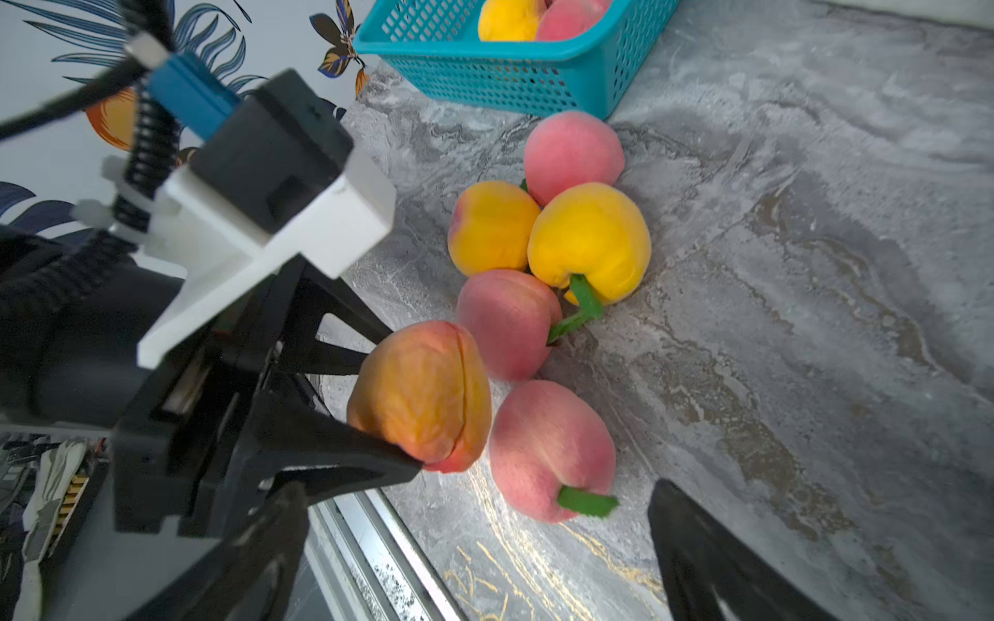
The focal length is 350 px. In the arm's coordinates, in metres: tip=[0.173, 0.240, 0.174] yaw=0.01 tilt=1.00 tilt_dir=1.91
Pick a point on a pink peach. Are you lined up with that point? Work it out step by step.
Pink peach: pixel (550, 446)
Where the gripper would land, going straight down: (571, 496)
Error right in the image ≈ -0.007 m
Error up in the image ≈ 0.021 m
Image right, in the arm's axes = (cos(yaw), sin(yaw)) = (cos(0.01), sin(0.01)) = (1.000, 0.010)
Image up, in the arm's axes = (-sin(yaw), cos(yaw)) = (-0.010, 1.000)
Move = error right × image right + error up × image up = -0.007 × (1.000, 0.010) + 0.021 × (-0.010, 1.000) = (-0.007, 0.021) m
New position = tip + move = (0.173, 0.240) + (-0.007, 0.021) = (0.166, 0.261) m
Distance to move = √((-0.007)² + 0.021²) = 0.022 m
Lined up (within 0.02 m)? 0.022 ≥ 0.02, so no
